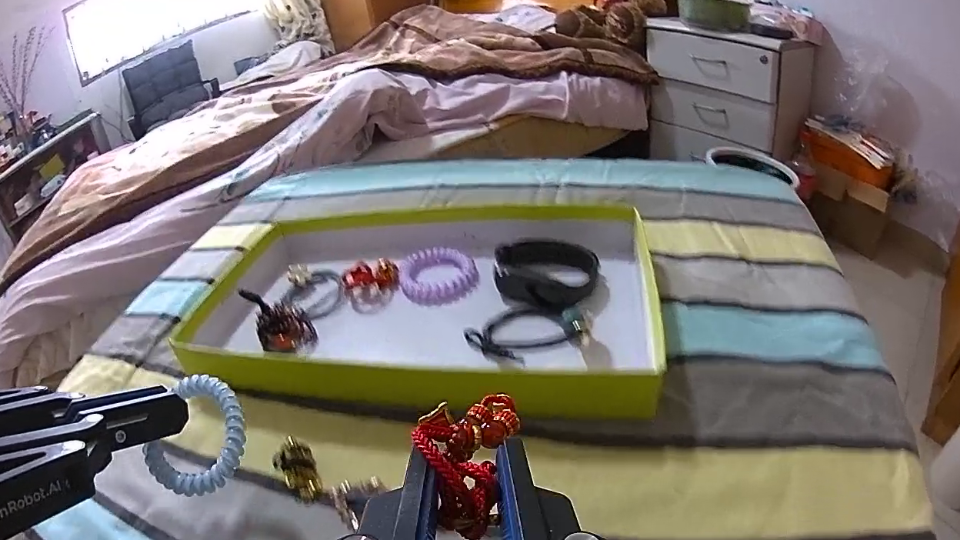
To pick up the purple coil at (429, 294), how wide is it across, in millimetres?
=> Looks like 51 millimetres.
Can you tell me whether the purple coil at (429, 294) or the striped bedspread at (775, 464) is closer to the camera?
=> The closer one is the striped bedspread.
